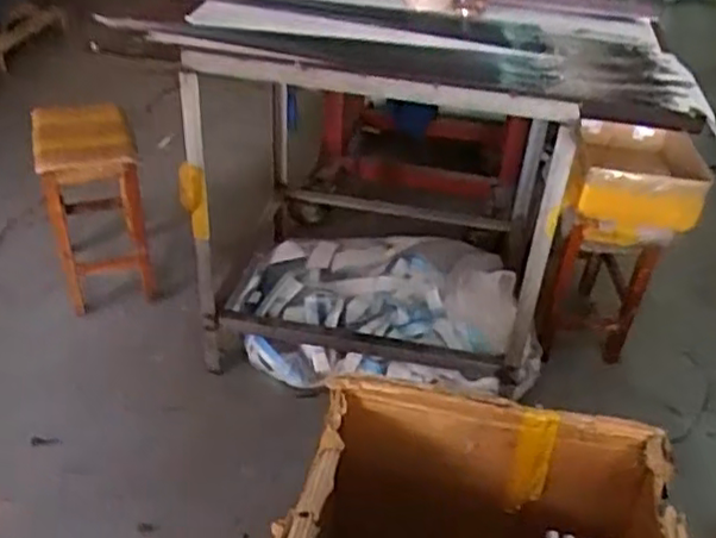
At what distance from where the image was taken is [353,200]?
6.644 feet

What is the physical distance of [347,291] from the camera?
1.779 metres

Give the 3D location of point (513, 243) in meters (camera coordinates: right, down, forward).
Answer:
(0.430, -0.071, 2.100)

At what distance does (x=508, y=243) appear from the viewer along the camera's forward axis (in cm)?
210.1

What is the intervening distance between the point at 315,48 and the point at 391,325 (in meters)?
0.638

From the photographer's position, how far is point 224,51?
1333 millimetres

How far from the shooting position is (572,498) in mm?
1012

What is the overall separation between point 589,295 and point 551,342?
0.307 metres

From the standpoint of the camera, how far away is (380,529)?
1137 mm

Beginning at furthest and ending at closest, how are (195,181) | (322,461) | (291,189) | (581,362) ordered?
1. (291,189)
2. (581,362)
3. (195,181)
4. (322,461)

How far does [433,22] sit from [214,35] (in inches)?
18.70

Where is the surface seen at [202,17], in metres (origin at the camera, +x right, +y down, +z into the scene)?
(-0.328, -0.532, 1.602)

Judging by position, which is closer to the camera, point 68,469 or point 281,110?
point 68,469

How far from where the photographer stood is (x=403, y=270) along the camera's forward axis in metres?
1.814

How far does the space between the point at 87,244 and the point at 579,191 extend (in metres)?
1.351

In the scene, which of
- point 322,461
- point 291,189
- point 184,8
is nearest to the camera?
point 322,461

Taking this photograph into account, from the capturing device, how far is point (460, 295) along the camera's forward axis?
5.704ft

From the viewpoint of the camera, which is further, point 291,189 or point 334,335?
point 291,189

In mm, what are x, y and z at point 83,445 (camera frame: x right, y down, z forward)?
(-603, 389, 1666)

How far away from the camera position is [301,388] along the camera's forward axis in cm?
177.5

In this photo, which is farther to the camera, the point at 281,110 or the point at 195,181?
the point at 281,110

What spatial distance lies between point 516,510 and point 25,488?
1.096 meters

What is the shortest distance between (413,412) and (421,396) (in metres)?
0.033
